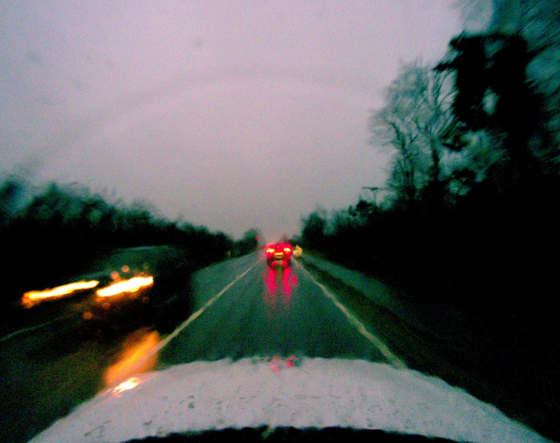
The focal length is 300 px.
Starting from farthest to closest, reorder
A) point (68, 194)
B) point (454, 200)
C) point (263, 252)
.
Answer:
point (454, 200)
point (68, 194)
point (263, 252)

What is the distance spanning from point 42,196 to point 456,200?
124 feet

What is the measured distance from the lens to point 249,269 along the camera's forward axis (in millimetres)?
18384

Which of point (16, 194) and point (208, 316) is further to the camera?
point (16, 194)

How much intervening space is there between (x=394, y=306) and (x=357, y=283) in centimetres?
429

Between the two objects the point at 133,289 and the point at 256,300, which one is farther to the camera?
the point at 256,300

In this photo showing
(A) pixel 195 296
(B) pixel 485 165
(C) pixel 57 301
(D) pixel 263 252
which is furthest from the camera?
(D) pixel 263 252

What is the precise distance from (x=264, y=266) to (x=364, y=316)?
15.1m

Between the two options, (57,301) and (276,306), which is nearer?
(276,306)

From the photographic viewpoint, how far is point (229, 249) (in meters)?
37.1

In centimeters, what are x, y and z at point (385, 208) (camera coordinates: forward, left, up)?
(4487, -1554, 177)

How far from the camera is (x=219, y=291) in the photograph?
928 cm

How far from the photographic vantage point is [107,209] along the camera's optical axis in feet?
102

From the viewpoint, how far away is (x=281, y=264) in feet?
70.8

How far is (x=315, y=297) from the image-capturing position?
27.7ft

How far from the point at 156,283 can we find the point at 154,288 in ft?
0.44

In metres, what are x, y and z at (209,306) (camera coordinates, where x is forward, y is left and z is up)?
(7.50, 1.78, -2.11)

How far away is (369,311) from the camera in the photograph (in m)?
7.13

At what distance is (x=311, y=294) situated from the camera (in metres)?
9.09

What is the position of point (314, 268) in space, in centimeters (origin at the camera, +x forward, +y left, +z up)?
(1995, -233, -309)

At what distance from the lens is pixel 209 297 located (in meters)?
8.48

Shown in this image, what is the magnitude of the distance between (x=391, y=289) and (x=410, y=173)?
110 feet

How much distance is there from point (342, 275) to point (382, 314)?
939 cm
